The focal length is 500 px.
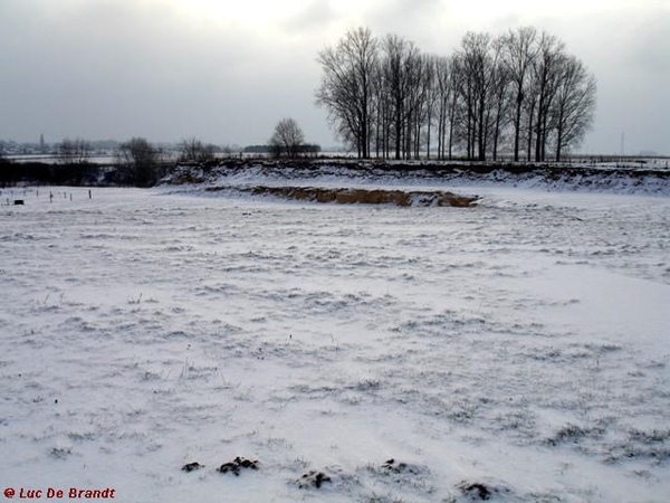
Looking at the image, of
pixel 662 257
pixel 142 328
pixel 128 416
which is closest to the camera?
pixel 128 416

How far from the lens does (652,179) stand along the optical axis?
30.3 metres

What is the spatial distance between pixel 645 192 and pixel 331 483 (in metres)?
31.5

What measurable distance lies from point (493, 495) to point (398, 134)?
184ft

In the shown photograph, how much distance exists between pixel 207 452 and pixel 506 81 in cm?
6024

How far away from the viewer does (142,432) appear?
5441 millimetres

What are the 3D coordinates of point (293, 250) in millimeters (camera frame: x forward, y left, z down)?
(15023, 1261, -17)

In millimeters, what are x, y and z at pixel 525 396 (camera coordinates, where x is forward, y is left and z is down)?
(6230, -2378, 1806)

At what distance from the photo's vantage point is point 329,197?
109 ft

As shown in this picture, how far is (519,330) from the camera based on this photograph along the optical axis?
838cm

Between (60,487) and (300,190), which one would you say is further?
(300,190)

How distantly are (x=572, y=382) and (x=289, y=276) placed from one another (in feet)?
22.7

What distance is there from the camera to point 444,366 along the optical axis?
7082 mm

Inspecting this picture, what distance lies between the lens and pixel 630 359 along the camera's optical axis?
7.25 meters

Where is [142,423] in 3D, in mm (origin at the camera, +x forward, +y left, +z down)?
(5621, 2171, 1932)

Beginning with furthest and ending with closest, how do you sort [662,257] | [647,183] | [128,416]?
[647,183] > [662,257] > [128,416]

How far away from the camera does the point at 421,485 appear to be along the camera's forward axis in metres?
4.58

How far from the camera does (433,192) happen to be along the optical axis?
3041 centimetres

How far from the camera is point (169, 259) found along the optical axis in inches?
550

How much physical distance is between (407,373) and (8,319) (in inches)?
282

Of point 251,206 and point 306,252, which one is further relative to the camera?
point 251,206

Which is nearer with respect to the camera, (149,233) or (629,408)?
(629,408)

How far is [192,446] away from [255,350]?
2.48 metres
